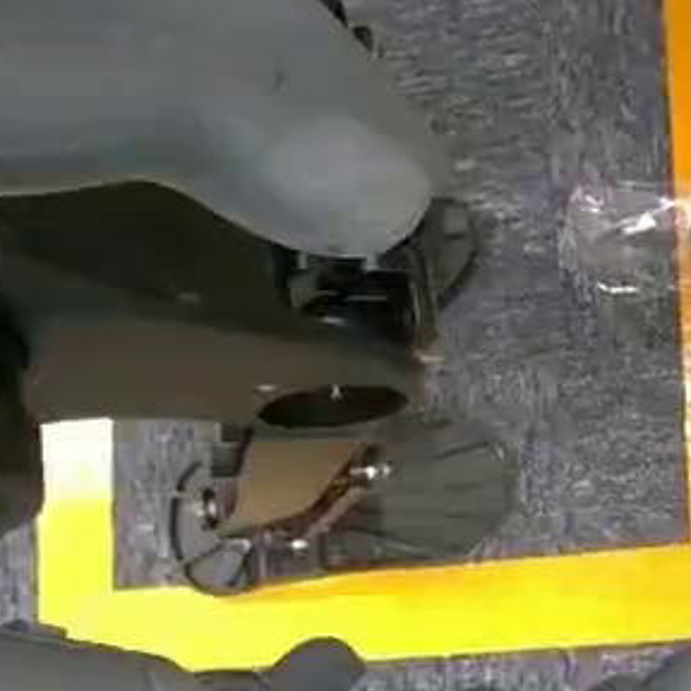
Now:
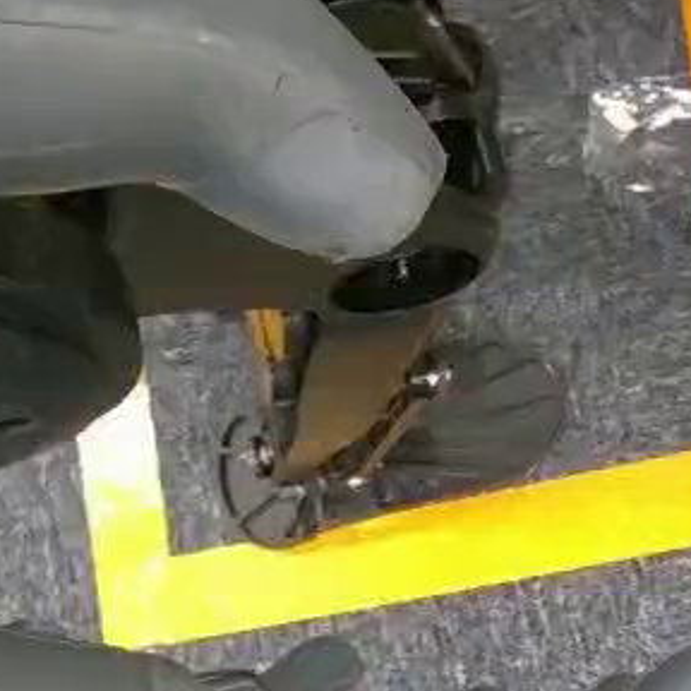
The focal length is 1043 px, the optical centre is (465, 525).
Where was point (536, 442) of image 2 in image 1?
[481, 523]
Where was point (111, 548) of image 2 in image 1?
[56, 572]
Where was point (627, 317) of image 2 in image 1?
[582, 412]
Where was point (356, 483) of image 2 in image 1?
[299, 545]
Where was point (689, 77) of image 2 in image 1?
[669, 186]
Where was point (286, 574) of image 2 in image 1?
[223, 622]
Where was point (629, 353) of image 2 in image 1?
[581, 447]
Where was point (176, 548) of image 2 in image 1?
[120, 582]
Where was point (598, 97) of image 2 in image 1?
[580, 193]
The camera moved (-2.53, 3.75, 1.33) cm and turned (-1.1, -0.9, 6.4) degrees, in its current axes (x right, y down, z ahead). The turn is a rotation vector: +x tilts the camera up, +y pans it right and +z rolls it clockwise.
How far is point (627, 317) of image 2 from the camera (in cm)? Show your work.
Same point in image 1: (582, 412)
Lens distortion: small
Without the rotation = (582, 412) rotated by (1.1, 0.9, -6.4) degrees = (584, 378)
Shift in y = 378 - 317 = 61 px
Pixels from centre = 378 - 525 = -147 px
Depth = (focal length * move down - pixels from centre * move ahead) / shift = (1043 * 3.75 - (-147) * 1.33) / 61 = (3911.25 - (-195.51)) / 61 = 4106.76 / 61 = 67.3 cm
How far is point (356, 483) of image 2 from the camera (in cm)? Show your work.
Same point in image 1: (299, 545)
Lens distortion: small
Without the rotation = (299, 545) rotated by (1.1, 0.9, -6.4) degrees = (318, 542)
Shift in y = 542 - 483 = 59 px
Pixels from centre = 542 - 525 = 17 px
Depth = (focal length * move down - pixels from centre * move ahead) / shift = (1043 * 3.75 - 17 * 1.33) / 59 = (3911.25 - 22.61) / 59 = 3888.64 / 59 = 65.9 cm
